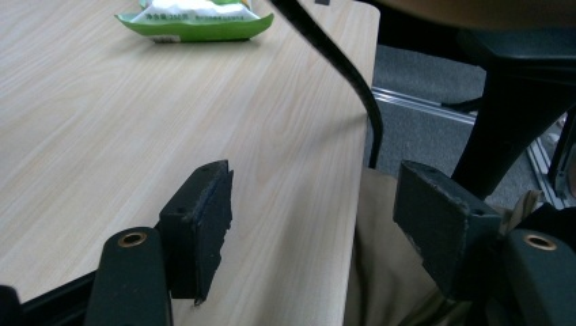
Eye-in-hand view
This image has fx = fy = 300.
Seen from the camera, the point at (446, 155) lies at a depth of 117.1 centimetres.
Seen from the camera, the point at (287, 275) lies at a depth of 17.1 centimetres.
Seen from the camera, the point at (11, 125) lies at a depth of 21.8 centimetres.
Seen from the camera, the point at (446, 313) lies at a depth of 23.1 centimetres.
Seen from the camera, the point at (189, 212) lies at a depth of 7.1 centimetres.
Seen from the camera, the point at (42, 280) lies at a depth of 15.5 centimetres.
